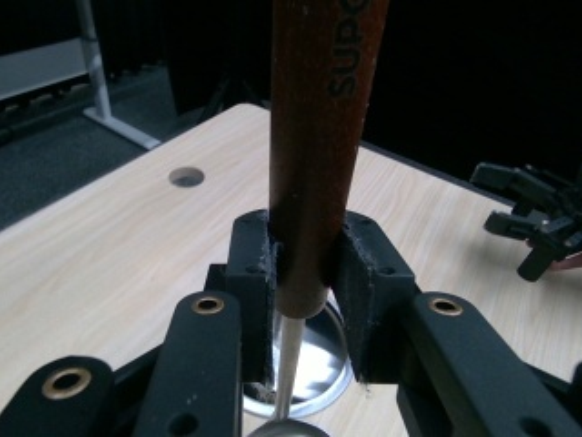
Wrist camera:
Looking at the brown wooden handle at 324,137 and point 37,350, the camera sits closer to the brown wooden handle at 324,137.
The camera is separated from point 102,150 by 70.8 inches.
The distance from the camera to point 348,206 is 21.5 inches.
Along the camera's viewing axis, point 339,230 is 3.8 inches out.
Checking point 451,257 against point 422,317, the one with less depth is point 422,317.
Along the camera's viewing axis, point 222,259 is 17.5 inches out.
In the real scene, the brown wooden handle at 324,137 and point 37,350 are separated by 14.7 inches, point to point.
